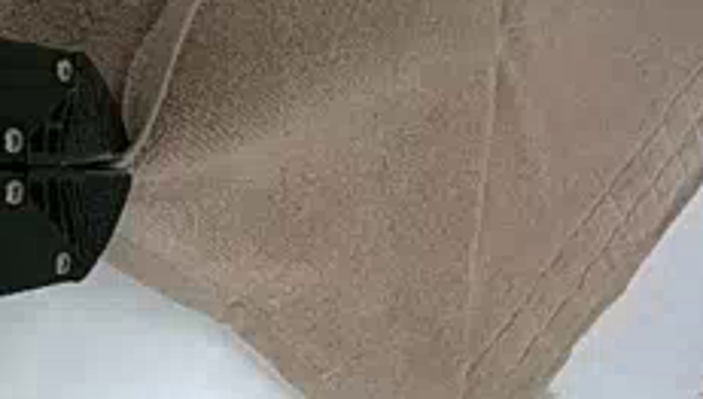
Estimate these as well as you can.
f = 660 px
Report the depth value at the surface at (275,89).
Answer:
~28.1 cm
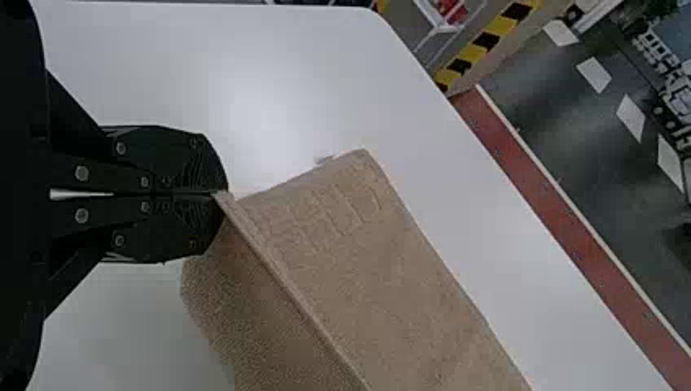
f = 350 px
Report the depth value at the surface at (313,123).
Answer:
~37.0 cm
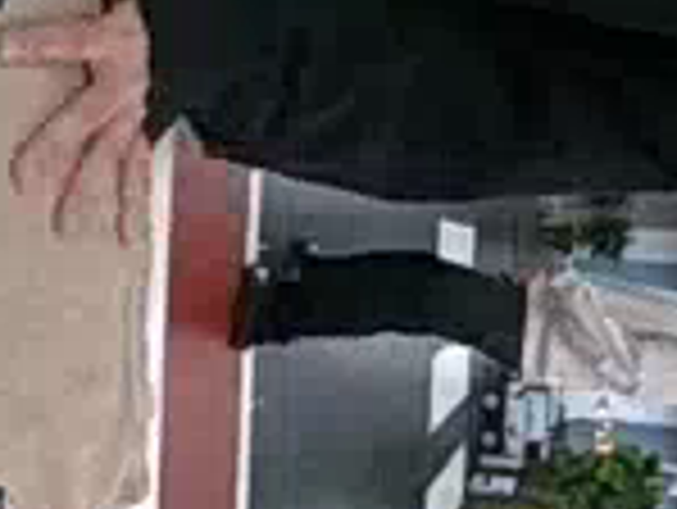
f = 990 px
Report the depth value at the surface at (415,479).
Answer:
~646.3 cm
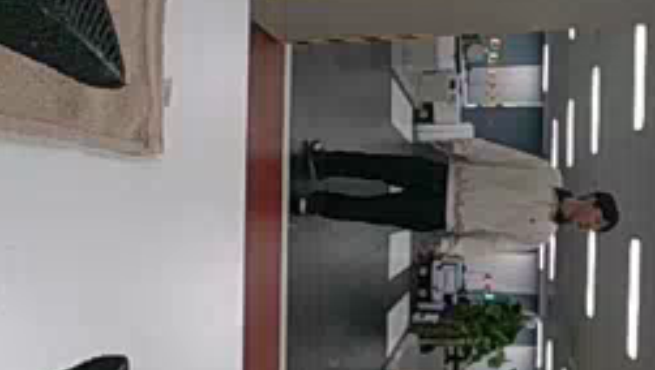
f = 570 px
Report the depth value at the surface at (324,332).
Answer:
~407.8 cm
